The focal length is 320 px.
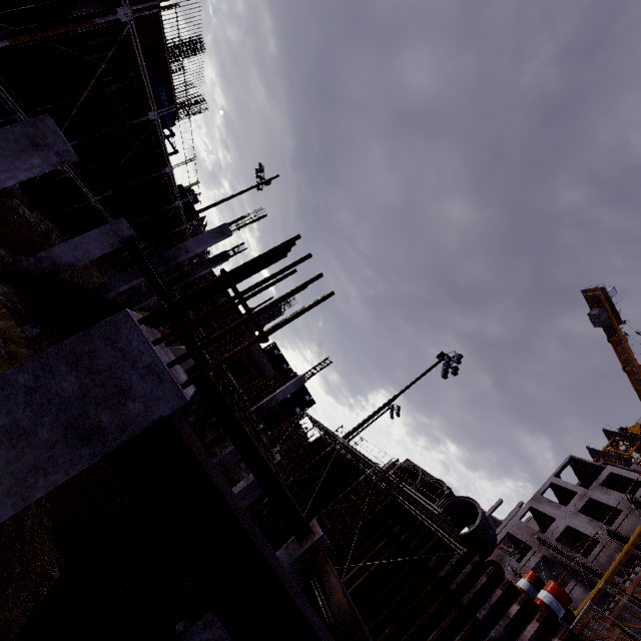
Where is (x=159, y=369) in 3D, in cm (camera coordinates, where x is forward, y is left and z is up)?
(175, 88, -27)

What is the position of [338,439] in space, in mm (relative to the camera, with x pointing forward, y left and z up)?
(17125, -937, -6342)

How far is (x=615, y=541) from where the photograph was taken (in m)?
28.5

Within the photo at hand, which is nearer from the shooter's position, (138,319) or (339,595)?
(138,319)

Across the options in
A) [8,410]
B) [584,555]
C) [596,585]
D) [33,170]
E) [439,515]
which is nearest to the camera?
[8,410]

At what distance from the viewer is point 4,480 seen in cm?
152

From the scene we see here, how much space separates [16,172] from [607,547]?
147 ft

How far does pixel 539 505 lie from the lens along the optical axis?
1387 inches

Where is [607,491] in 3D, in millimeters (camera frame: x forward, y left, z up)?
(32656, -29238, -17400)

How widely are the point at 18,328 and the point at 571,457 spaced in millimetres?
51283

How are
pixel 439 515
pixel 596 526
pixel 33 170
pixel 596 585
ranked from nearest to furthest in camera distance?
1. pixel 33 170
2. pixel 439 515
3. pixel 596 585
4. pixel 596 526

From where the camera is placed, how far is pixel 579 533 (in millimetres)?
31906

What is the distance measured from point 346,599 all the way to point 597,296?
61022 millimetres

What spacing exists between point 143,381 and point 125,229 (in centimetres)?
1117

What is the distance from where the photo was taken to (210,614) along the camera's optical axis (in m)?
6.61

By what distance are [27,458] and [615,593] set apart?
12064mm

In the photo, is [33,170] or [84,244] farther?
[84,244]

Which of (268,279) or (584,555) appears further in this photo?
(584,555)

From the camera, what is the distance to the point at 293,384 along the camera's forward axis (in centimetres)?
2212

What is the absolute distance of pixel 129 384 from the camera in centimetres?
171

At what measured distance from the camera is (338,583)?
19.5 ft

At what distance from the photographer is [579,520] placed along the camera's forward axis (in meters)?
31.7

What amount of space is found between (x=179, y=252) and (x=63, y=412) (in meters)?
15.9
